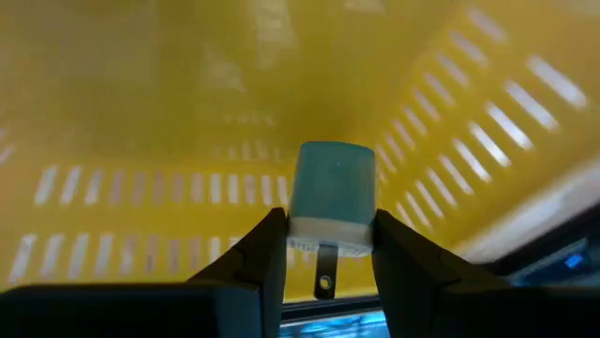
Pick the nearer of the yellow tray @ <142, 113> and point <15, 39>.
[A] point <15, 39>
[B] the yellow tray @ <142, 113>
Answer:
[A]
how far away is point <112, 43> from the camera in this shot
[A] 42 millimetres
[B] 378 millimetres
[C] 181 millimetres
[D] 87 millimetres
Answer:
[D]
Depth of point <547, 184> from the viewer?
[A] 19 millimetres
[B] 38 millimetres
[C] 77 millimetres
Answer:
[C]
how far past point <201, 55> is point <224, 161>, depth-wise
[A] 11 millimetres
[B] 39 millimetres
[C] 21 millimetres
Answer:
[B]
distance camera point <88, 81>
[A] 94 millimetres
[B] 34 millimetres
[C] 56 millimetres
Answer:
[A]
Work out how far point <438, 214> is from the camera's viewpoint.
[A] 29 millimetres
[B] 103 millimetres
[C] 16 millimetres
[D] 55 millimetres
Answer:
[B]
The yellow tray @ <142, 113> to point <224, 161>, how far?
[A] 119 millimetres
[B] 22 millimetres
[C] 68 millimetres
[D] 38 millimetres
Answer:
[D]
